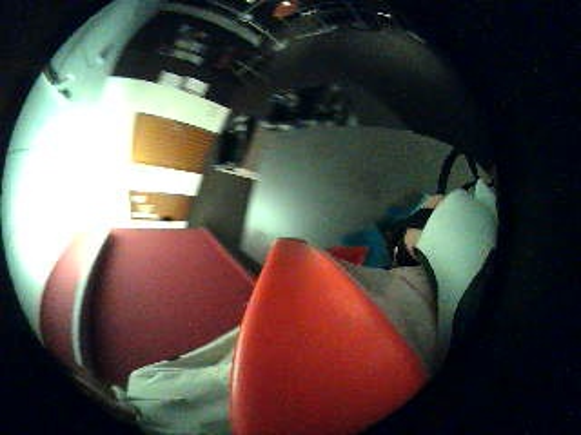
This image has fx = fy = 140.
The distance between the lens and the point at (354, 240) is 36 centimeters.
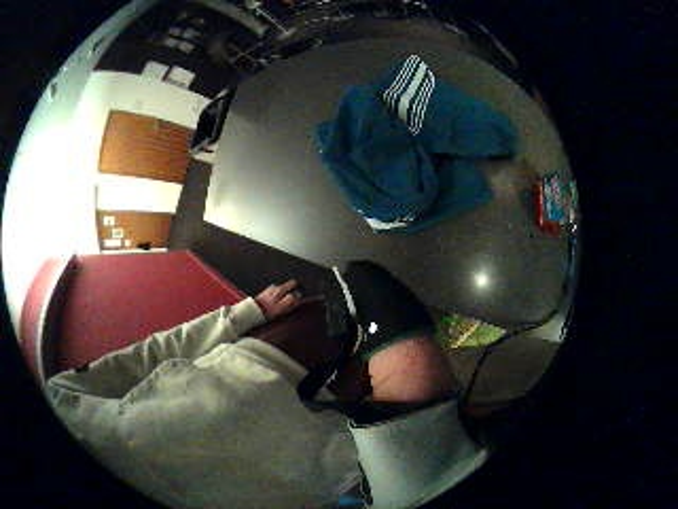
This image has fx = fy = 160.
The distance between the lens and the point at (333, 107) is 29 centimeters.
